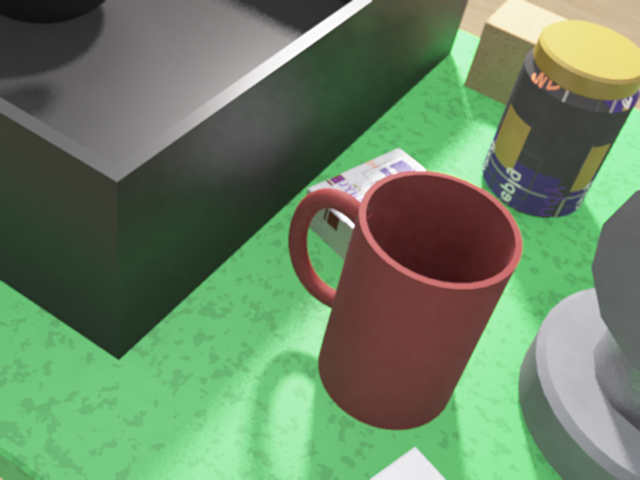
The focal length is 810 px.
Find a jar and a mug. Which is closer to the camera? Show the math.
Jar: at (562, 118), depth: about 47.9 cm
Mug: at (397, 312), depth: about 34.5 cm
Depths: 34.5 < 47.9
Closer to the camera: mug
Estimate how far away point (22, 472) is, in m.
0.361
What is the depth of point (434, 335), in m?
0.350
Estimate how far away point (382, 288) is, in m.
0.342
